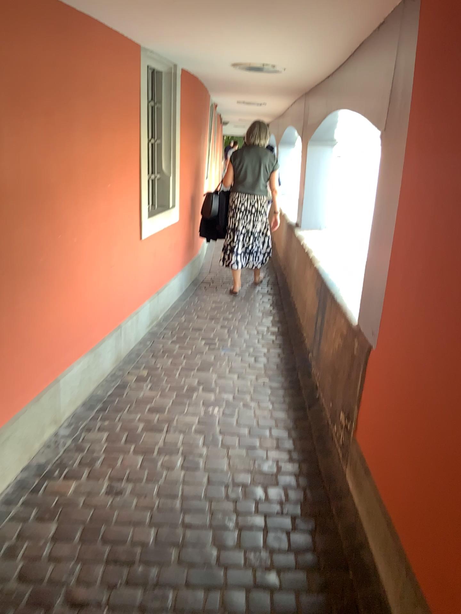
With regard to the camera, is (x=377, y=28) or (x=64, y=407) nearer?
(x=377, y=28)

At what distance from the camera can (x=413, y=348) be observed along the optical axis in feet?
5.38

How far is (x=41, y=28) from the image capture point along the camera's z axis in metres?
2.09

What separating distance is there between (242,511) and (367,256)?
1170 mm

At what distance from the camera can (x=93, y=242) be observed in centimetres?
286

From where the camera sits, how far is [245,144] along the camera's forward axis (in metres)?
4.81

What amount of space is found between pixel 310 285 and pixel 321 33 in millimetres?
1770

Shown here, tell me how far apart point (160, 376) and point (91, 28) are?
1982 mm

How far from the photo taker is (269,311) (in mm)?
4641

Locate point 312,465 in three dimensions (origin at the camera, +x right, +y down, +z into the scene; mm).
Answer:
(387, 775, 2404)

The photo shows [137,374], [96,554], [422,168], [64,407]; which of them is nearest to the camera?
[422,168]

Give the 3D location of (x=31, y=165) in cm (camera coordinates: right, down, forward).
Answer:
(-82, -56, 212)

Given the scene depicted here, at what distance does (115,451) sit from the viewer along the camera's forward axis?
8.03 ft

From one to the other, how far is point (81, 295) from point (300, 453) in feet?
4.62

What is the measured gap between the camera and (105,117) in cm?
283

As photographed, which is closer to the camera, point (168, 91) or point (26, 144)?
point (26, 144)

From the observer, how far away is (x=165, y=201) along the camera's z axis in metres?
4.27

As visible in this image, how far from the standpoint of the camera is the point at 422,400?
5.00 feet

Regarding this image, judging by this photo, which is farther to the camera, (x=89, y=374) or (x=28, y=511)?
(x=89, y=374)

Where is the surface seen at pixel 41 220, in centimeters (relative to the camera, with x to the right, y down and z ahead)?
(-83, -35, 225)

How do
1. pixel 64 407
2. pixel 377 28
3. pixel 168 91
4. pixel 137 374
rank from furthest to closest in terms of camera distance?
1. pixel 168 91
2. pixel 137 374
3. pixel 64 407
4. pixel 377 28

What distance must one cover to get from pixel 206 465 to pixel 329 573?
76 centimetres

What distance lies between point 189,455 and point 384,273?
1.24m
